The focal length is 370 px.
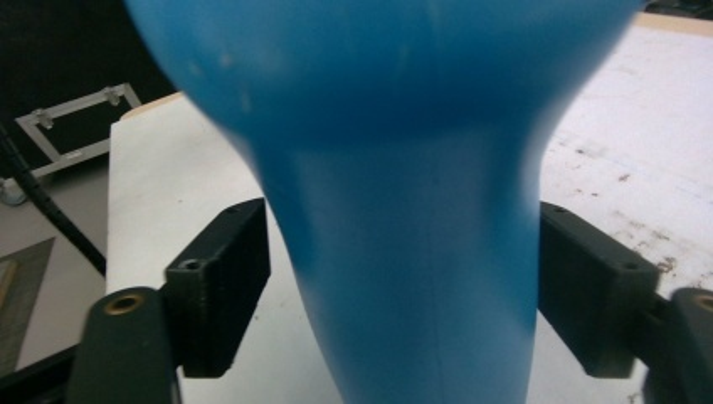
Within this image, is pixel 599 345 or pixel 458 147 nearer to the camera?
pixel 458 147

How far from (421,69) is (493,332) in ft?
0.17

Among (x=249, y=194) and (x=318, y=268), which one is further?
(x=249, y=194)

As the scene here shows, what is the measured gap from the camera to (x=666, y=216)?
183 millimetres

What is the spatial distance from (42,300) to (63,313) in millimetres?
139

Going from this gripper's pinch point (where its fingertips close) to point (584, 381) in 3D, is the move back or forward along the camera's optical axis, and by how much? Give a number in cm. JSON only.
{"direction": "forward", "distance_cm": 2.3}

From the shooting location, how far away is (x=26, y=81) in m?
1.44

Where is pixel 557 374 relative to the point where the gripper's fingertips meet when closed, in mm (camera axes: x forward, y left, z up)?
(26, -68, -59)

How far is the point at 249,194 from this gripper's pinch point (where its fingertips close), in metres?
0.17

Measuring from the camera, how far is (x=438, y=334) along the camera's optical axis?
64mm

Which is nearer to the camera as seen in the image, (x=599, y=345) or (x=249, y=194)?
(x=599, y=345)

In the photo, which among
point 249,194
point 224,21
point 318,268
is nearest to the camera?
point 224,21

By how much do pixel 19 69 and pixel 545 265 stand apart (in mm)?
1962

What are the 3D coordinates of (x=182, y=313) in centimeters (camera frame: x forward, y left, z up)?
(6.6, 3.2, -2.0)

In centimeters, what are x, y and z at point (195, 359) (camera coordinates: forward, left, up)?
(6.8, 3.0, -3.0)

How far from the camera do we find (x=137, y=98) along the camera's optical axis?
1631mm

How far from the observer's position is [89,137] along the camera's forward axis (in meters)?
1.64

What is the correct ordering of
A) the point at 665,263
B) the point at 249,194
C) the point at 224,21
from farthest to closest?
the point at 249,194 → the point at 665,263 → the point at 224,21

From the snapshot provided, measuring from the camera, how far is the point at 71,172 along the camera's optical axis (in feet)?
5.98

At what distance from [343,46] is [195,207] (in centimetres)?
25.1

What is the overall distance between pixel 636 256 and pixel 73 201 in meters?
2.03

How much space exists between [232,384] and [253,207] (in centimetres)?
10.6

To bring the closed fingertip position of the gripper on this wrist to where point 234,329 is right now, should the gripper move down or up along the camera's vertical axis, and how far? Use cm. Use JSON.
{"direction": "down", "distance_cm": 2.0}

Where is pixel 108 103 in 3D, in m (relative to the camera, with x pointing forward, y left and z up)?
(1.599, 1.090, 0.431)

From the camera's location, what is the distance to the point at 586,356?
0.239ft

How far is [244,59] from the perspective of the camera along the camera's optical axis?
4.1cm

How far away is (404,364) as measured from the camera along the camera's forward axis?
0.220ft
